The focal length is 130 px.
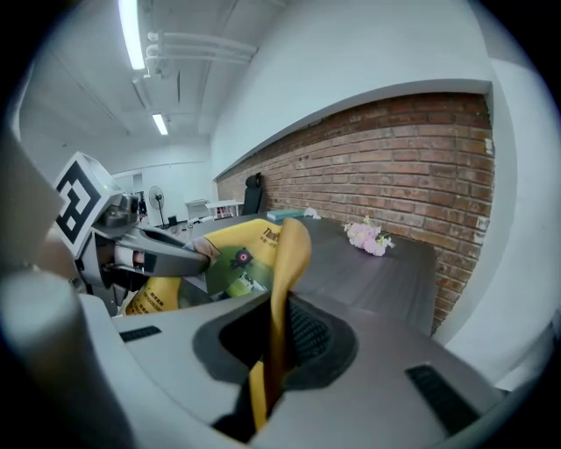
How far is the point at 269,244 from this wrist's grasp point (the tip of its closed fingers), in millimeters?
90

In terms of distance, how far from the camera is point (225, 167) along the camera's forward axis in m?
2.312

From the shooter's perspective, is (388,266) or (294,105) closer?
(388,266)

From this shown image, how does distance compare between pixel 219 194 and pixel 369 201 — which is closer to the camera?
pixel 369 201

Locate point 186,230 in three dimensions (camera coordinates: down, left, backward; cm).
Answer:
(14.3, 263.2, -314.8)

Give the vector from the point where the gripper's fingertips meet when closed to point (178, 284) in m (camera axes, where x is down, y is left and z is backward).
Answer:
(0.020, 0.120, -0.021)

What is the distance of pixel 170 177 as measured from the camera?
3310mm

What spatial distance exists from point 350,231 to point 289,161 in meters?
0.836

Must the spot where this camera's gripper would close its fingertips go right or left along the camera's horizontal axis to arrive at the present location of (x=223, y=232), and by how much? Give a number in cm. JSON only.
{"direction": "left", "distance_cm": 7.9}

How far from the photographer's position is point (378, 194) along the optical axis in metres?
0.578

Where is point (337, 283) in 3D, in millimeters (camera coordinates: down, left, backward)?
(140, -131, -286)

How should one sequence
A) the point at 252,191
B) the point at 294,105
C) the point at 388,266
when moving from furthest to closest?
the point at 252,191 → the point at 294,105 → the point at 388,266

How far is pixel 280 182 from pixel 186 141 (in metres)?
4.403

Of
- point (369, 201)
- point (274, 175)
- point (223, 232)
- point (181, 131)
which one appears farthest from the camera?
point (181, 131)

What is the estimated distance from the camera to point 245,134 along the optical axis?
4.505 feet

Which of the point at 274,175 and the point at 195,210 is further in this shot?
the point at 195,210

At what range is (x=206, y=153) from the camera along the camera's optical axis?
146.81 inches

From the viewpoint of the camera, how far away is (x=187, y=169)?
3535 millimetres

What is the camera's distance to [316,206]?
3.059 ft

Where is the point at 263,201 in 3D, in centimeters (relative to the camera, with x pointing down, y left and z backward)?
(-29.1, 23.1, -158.8)

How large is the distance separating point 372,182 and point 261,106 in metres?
1.221

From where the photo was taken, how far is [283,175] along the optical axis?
1.179m

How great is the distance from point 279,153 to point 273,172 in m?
0.213

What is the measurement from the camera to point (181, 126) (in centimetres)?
276.6

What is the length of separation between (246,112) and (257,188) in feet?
3.163

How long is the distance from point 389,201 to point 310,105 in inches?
27.54

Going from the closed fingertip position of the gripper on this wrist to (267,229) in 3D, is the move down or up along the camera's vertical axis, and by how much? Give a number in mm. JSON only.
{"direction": "up", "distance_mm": 46}
